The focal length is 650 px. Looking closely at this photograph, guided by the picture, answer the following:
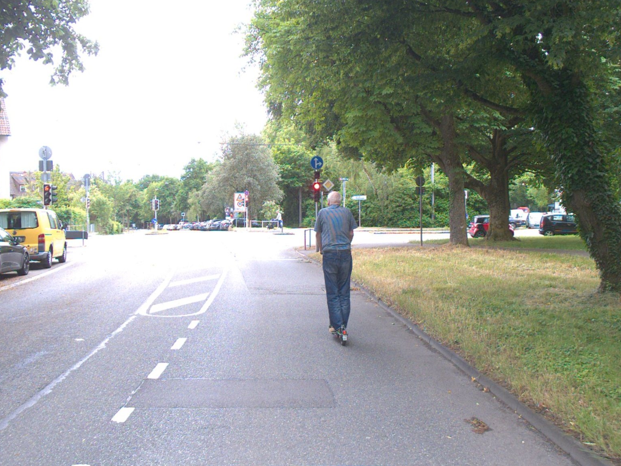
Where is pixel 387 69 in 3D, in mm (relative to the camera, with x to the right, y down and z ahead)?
(1250, -2552, 10629)

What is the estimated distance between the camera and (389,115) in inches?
917

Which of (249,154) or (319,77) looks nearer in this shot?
(319,77)

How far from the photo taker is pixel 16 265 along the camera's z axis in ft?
59.7

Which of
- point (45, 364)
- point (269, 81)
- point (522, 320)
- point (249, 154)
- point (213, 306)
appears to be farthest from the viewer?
point (249, 154)

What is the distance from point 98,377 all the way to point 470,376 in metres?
3.76

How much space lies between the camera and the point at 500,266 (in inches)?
607

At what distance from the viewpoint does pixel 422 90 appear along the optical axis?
35.5 ft

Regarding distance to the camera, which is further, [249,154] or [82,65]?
[249,154]

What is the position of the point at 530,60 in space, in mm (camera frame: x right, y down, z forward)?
(3228, -2412, 9532)

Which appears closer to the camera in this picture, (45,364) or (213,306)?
(45,364)

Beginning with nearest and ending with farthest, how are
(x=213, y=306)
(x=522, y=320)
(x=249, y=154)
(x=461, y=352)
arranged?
(x=461, y=352) < (x=522, y=320) < (x=213, y=306) < (x=249, y=154)

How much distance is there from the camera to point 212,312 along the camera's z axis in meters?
11.0

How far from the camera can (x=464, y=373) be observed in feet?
22.5

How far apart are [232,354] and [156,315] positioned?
3.52 m

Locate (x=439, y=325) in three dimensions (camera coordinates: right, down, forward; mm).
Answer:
(1693, 1157, 8608)

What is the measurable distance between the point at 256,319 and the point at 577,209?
5.21 metres

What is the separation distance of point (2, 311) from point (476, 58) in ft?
28.8

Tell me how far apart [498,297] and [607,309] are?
1862 millimetres

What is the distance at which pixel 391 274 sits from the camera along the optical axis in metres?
14.7

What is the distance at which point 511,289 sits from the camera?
11.3 meters

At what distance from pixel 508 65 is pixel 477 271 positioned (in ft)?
19.0

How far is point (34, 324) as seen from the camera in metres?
9.64
